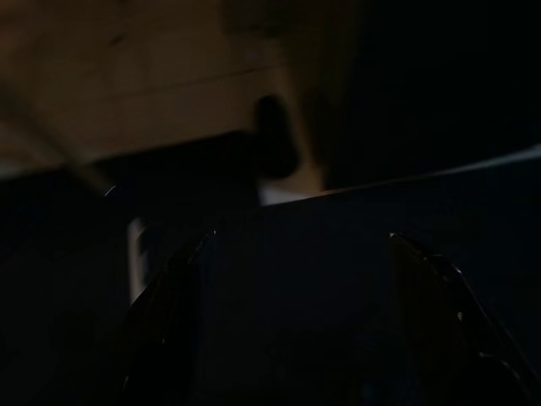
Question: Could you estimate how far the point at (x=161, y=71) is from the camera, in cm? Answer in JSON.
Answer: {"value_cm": 97}

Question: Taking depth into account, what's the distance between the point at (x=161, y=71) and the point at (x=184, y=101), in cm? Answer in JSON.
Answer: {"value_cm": 14}

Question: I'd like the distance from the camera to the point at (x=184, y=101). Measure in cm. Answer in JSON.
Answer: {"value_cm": 92}

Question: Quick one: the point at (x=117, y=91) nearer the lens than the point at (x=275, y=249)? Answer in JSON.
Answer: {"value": false}

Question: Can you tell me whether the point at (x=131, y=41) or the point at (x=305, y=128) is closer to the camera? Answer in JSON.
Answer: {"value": "point at (x=305, y=128)"}

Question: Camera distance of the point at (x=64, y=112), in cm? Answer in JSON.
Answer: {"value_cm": 95}

